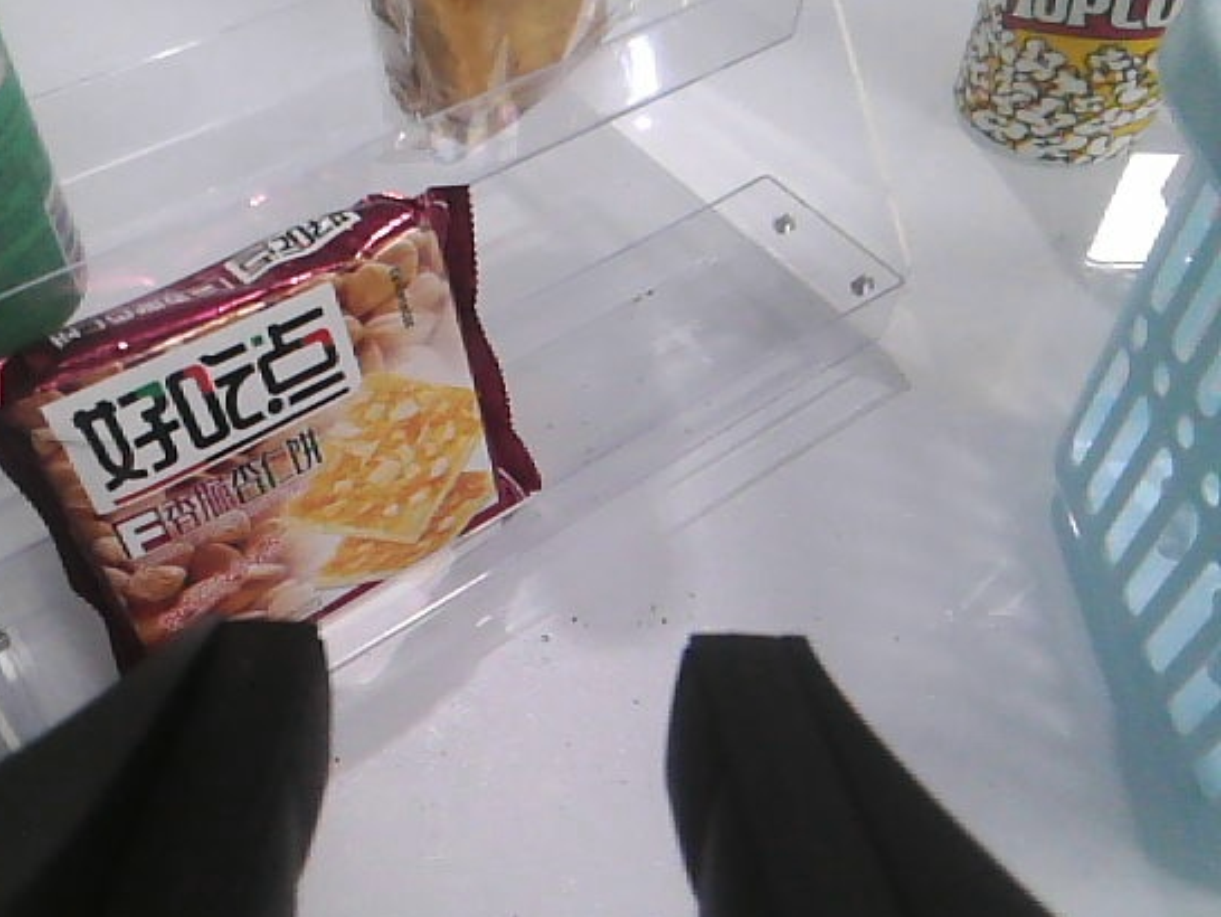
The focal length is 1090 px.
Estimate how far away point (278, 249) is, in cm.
30.5
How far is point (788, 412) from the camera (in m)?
0.431
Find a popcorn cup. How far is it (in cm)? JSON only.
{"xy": [1058, 83], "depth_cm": 48.7}
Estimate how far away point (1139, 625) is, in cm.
33.9
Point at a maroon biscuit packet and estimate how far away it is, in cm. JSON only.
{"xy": [273, 430], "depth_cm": 30.4}
